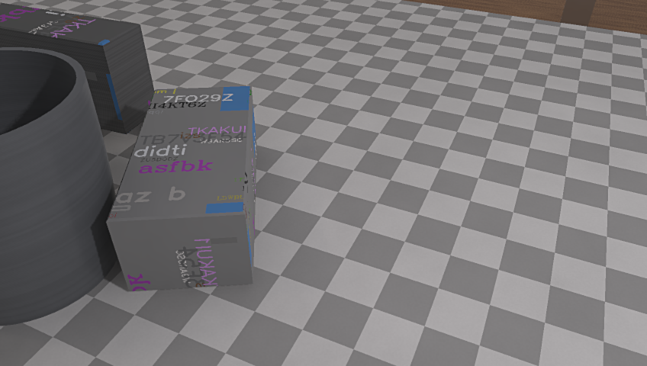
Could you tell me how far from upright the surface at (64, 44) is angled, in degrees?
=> 0 degrees.
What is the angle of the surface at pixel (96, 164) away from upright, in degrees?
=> 2 degrees.
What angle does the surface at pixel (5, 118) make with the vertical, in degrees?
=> 2 degrees.
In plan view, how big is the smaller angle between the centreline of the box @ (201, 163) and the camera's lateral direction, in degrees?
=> 85 degrees.
